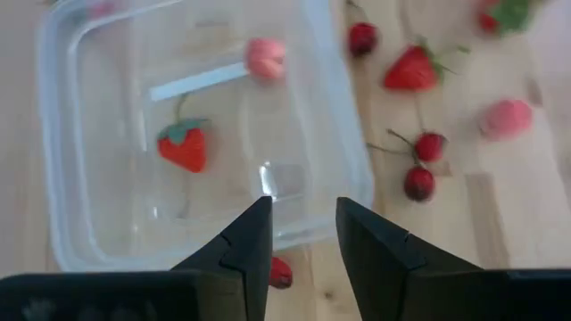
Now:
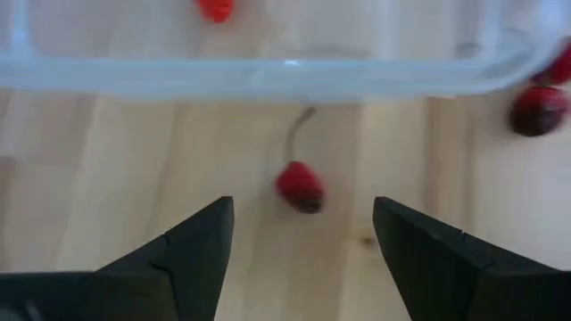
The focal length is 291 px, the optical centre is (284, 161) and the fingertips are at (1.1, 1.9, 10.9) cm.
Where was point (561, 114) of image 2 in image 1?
[430, 187]
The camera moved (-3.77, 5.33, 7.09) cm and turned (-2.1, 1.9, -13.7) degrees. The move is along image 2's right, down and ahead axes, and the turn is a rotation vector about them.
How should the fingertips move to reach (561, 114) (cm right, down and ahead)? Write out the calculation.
Match in image 1: (430, 187)
Lens distortion: small
Without the rotation = (430, 187) rotated by (2.1, -1.9, 13.7) degrees = (409, 208)
Shift in x = 409 - 561 = -152 px
Pixels from centre = 409 - 284 = 125 px
Depth = (focal length · move right - pixels from centre · move ahead) / shift = (291 · (-3.77) - 125 · 7.09) / (-152) = (-1097.07 - 886.25) / (-152) = -1983.32 / (-152) = 13.0 cm
Right of the camera = (x - centre x) · depth / focal length = (561 - 284) · 13.0 / 291 = 12.4 cm
Down from the camera = (y - centre y) · depth / focal length = (114 - 161) · 13.0 / 291 = -2.1 cm
From the fingertips = (right, down, depth) - fingertips = (12.4, -2.1, 13.0) - (1.1, 1.9, 10.9) = (11.3, -4.0, 2.1) cm
If I closed now, would that point be between the fingertips? no
